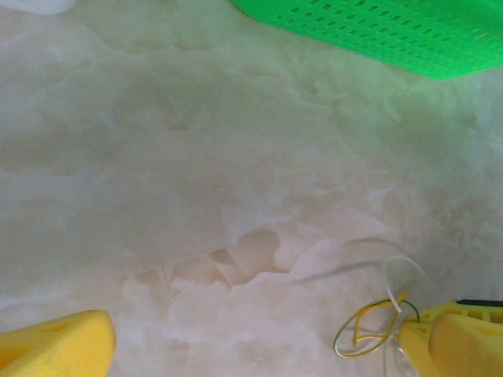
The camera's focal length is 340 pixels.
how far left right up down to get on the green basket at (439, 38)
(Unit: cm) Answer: right: 9.1 centimetres, then up: 7.4 centimetres
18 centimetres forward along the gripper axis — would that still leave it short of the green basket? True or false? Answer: false
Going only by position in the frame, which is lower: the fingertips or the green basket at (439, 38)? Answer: the fingertips
